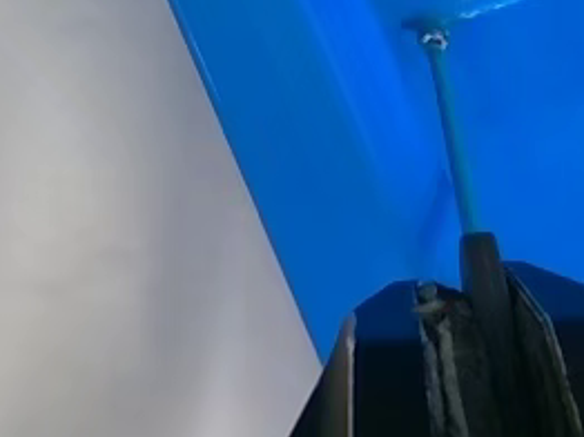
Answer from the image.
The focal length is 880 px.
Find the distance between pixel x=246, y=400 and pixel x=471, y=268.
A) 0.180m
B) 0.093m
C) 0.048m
B
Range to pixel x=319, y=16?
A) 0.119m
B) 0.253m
A
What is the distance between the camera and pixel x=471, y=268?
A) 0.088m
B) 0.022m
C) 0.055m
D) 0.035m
A
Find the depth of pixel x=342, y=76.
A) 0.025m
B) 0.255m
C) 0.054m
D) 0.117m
D
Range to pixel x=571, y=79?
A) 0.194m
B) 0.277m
A
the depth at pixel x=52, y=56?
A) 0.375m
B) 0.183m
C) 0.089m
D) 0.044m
B
